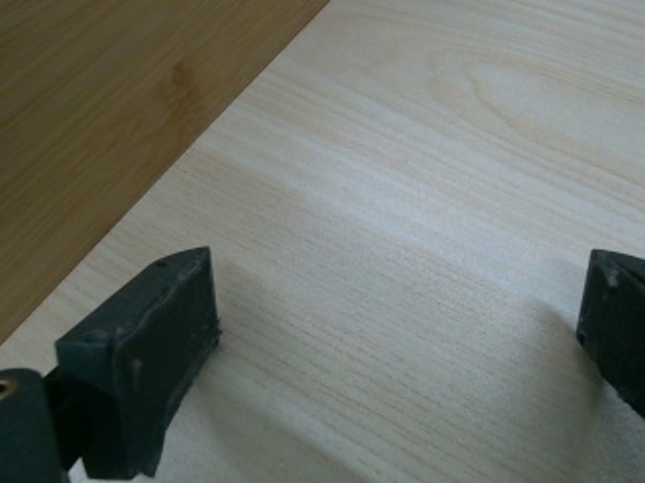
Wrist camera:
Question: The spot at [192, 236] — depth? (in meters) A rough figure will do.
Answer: 0.12

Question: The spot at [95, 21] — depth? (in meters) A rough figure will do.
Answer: 0.09

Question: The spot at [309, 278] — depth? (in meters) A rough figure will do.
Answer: 0.11

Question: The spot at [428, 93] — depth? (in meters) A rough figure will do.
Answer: 0.14

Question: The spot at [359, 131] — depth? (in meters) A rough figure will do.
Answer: 0.13

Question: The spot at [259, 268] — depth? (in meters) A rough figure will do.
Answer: 0.11

